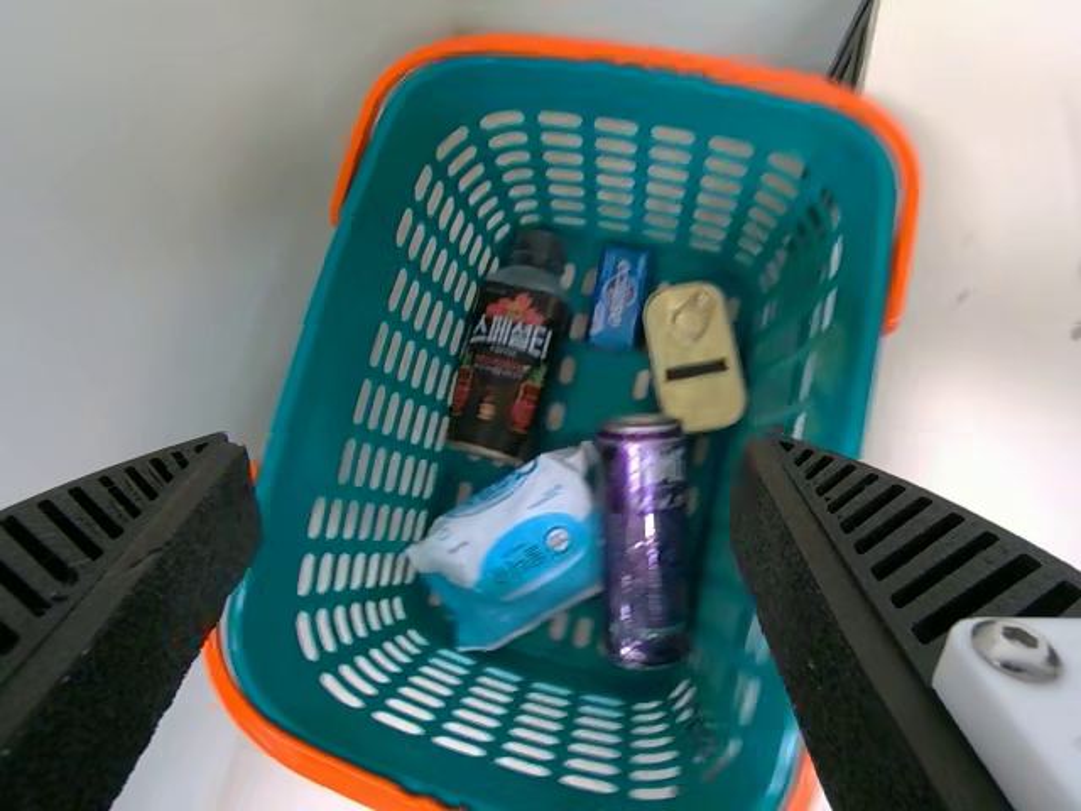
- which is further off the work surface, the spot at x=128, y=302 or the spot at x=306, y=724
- the spot at x=306, y=724
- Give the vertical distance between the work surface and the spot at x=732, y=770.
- 3.6 centimetres
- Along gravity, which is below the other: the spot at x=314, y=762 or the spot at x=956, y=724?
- the spot at x=314, y=762
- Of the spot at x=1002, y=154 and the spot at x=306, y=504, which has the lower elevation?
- the spot at x=1002, y=154
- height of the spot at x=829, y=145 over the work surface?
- 3.1 centimetres
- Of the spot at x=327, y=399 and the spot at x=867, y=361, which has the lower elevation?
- the spot at x=327, y=399
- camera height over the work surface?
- 35.4 centimetres
